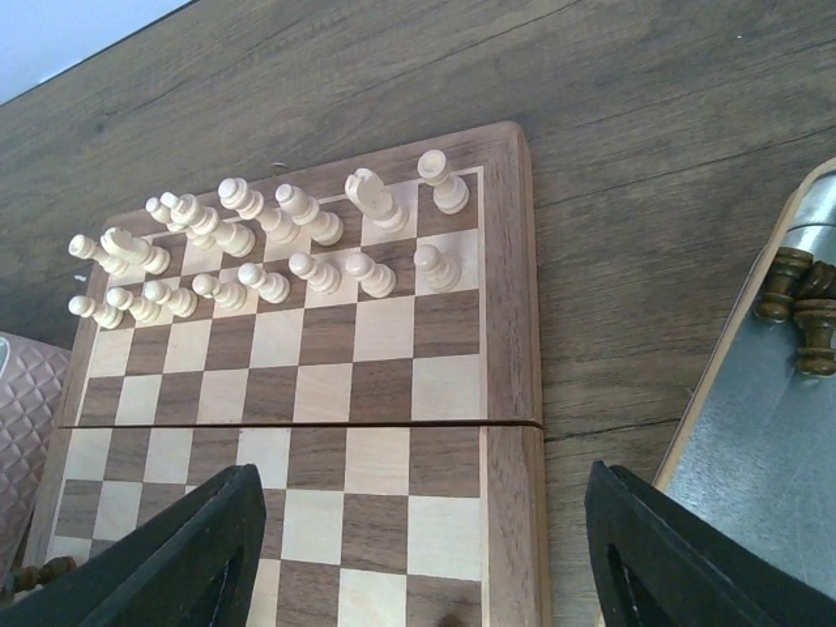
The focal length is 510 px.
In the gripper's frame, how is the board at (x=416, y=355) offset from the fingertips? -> left 0.3 cm, down 4.2 cm, forward 12.7 cm
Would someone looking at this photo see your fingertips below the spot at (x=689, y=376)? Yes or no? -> yes
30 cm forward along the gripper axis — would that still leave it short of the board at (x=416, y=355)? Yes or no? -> no
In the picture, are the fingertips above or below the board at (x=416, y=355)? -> below
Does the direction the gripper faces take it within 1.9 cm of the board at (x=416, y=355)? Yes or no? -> no
